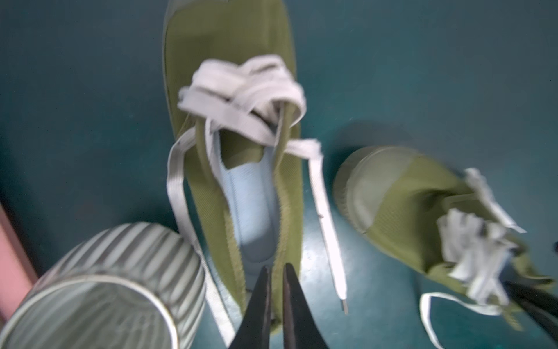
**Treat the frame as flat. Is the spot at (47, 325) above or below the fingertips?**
below

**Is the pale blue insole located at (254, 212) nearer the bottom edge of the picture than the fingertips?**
no

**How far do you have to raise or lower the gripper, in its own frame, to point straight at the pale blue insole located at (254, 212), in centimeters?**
2.7 down

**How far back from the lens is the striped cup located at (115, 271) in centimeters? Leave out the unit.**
10.4

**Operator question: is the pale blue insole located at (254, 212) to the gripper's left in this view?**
yes

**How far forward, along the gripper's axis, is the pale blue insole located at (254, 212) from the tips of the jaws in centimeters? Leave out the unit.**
8.4

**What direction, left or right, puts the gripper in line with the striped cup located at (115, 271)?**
left

